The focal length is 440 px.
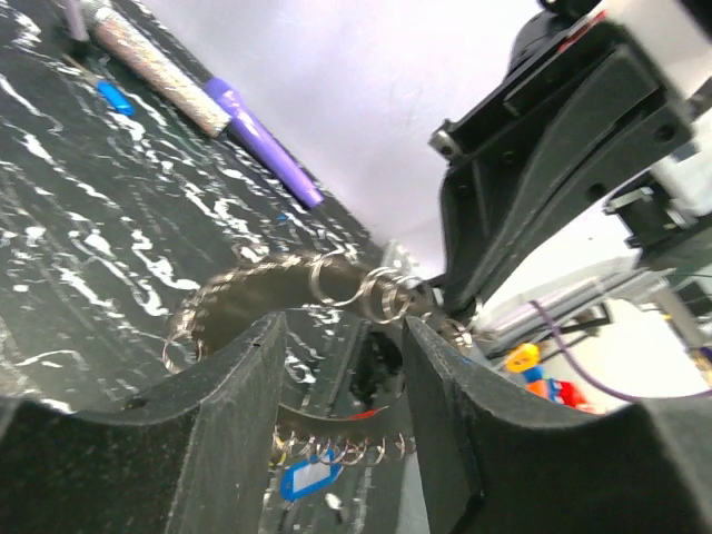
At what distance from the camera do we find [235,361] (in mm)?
98

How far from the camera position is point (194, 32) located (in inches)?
28.17

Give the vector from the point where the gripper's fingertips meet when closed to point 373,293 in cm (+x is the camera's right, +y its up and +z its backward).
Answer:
(1.2, 0.9, -2.1)

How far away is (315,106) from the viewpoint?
2.399ft

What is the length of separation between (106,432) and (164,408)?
0.086ft

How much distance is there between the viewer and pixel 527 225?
7.47 inches

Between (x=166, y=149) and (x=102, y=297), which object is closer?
(x=102, y=297)

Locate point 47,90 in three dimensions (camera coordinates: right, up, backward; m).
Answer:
(-0.313, 0.187, -0.447)

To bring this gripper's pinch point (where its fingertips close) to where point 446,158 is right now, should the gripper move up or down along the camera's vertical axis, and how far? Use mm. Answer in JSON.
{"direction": "up", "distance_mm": 78}

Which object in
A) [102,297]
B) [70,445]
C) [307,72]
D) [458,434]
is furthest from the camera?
[307,72]

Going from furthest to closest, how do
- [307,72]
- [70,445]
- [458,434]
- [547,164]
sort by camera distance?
[307,72] → [547,164] → [458,434] → [70,445]

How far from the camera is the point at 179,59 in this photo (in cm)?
67.0

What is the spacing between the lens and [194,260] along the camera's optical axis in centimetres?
46.2

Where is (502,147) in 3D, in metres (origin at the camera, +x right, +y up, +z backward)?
(0.074, 0.059, -0.208)

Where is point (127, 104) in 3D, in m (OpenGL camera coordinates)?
(-0.266, 0.201, -0.520)

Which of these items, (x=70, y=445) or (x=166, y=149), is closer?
(x=70, y=445)

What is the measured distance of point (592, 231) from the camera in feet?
1.592

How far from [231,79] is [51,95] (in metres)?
0.341

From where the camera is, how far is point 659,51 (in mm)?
173

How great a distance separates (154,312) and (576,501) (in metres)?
0.402

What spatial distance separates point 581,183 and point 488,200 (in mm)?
39

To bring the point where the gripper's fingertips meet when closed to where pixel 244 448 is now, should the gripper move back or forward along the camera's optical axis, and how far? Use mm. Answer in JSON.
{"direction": "back", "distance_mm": 57}

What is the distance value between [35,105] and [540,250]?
1.813 ft

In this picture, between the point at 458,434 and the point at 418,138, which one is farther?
the point at 418,138

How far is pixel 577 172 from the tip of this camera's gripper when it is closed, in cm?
12.3

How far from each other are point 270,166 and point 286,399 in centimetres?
36.8

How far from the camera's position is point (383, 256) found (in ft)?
2.605
